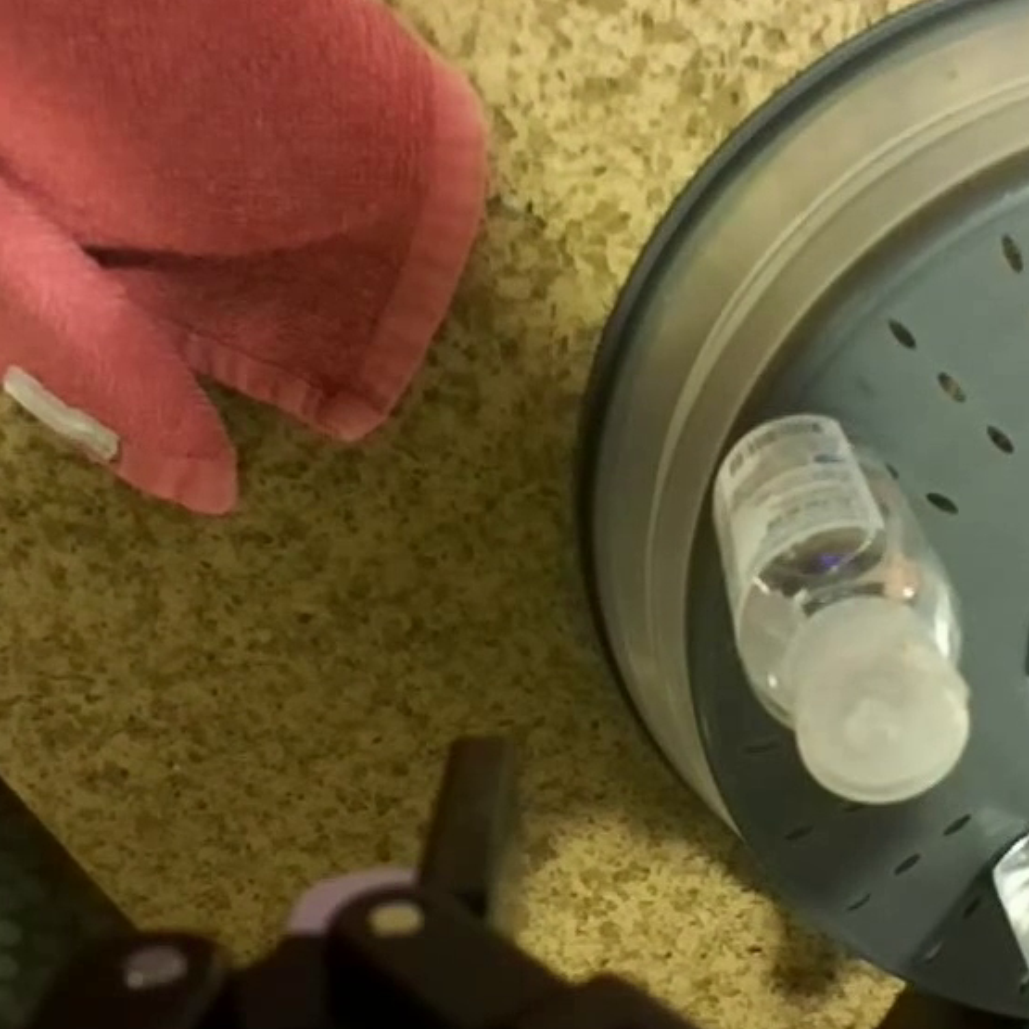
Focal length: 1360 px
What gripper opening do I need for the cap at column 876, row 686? 23 mm.
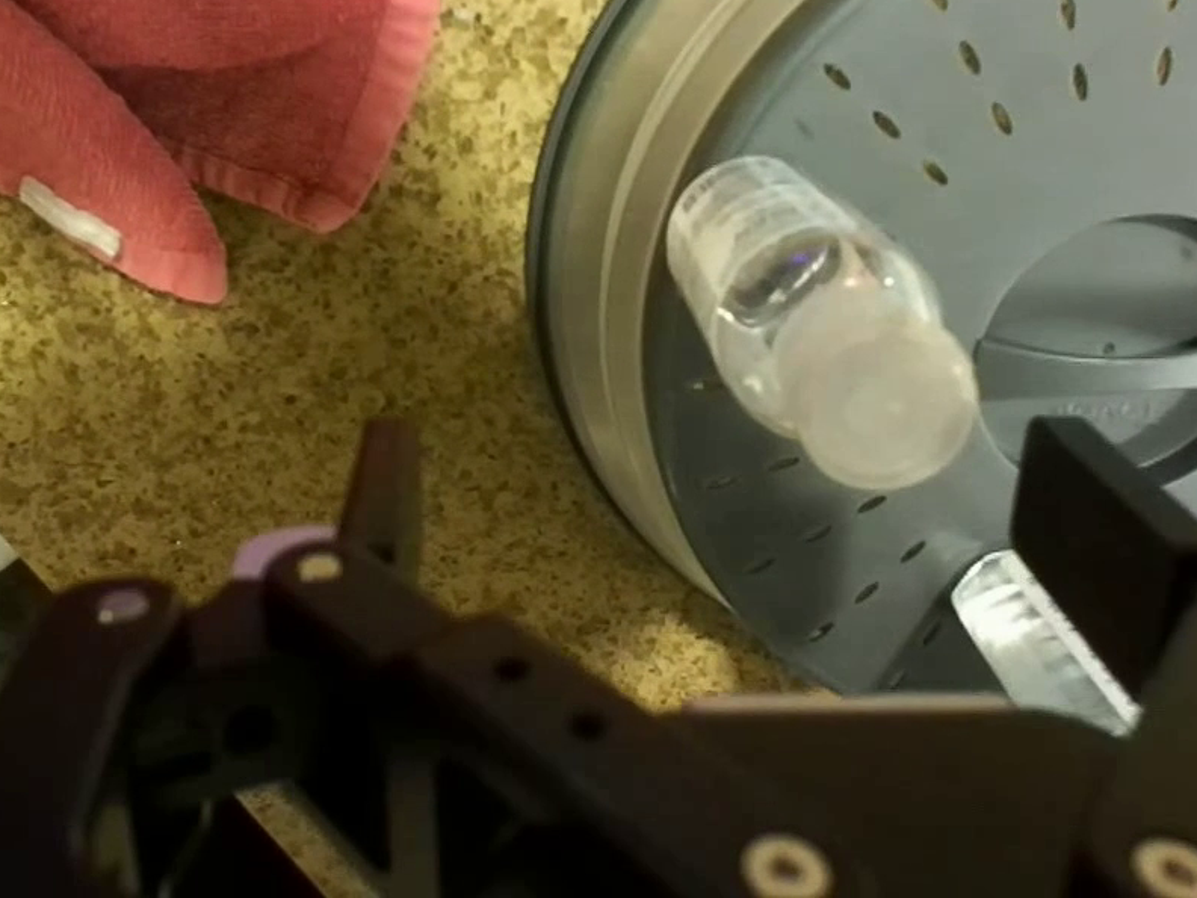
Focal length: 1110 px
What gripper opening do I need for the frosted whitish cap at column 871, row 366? 28 mm.
